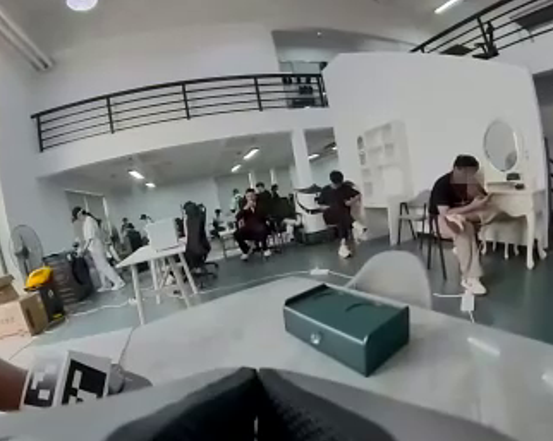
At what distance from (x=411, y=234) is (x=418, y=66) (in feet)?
8.509

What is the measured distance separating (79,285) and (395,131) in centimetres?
570.7

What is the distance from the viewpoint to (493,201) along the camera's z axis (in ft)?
6.696

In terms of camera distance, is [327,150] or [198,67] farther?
[327,150]

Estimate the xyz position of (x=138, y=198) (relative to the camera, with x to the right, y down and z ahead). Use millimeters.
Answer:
(-3714, -646, 6423)

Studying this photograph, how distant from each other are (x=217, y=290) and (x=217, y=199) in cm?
432.1

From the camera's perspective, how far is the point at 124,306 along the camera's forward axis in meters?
2.989

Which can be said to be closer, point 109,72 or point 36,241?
point 36,241

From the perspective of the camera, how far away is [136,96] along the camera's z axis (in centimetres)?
437.7

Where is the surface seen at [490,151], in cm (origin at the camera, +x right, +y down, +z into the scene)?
(262.8, -87.6, 268.4)

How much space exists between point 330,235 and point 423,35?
23.370ft

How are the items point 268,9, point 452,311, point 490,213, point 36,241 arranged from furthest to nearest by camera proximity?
point 268,9, point 36,241, point 490,213, point 452,311

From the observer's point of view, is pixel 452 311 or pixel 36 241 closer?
pixel 452 311

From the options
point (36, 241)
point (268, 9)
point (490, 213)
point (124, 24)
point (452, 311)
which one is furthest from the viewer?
point (268, 9)

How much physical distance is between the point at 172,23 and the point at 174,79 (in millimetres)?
1369

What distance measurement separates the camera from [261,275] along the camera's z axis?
356.0cm

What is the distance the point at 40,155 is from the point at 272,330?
223.35 inches

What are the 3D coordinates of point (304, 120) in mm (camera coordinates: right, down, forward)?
(620, -2142, 5415)

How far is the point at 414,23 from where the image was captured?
638.5 centimetres

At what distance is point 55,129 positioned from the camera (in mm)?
3917

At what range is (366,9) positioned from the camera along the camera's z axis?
588.6 cm

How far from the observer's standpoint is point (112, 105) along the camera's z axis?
4210mm

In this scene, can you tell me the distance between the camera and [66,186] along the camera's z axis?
4.783 m
